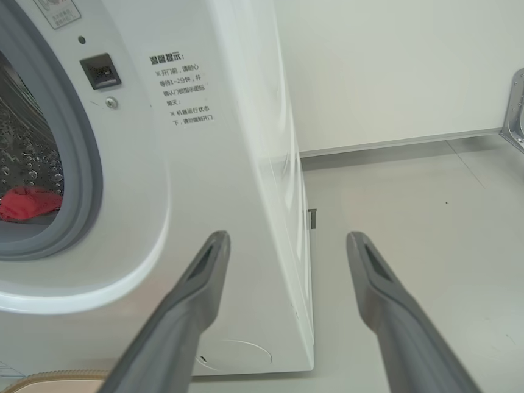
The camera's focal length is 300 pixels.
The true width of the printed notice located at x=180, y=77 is 3.3 cm.
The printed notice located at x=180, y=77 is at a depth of 19.2 cm.
